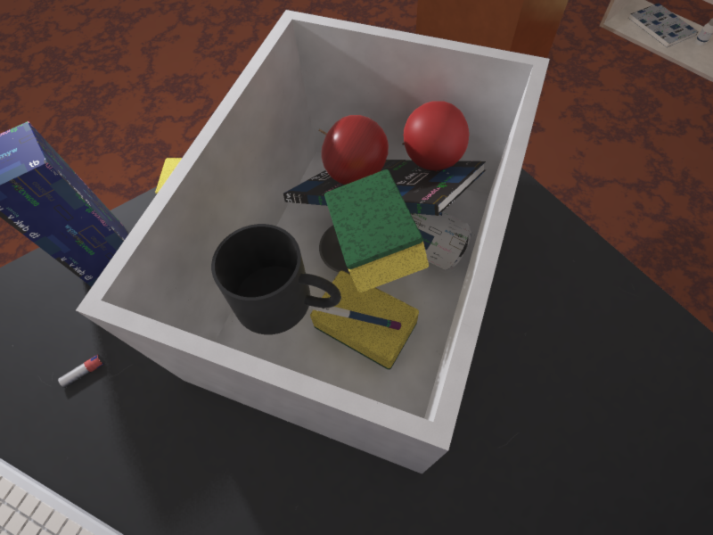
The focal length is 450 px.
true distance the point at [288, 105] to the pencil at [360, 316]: 285mm.
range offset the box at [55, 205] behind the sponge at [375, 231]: 99mm.
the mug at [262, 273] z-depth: 476mm.
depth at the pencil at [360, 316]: 496mm.
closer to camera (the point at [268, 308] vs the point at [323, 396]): The point at [323, 396].
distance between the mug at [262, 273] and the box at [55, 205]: 241mm.
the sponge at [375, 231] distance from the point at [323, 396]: 150mm.
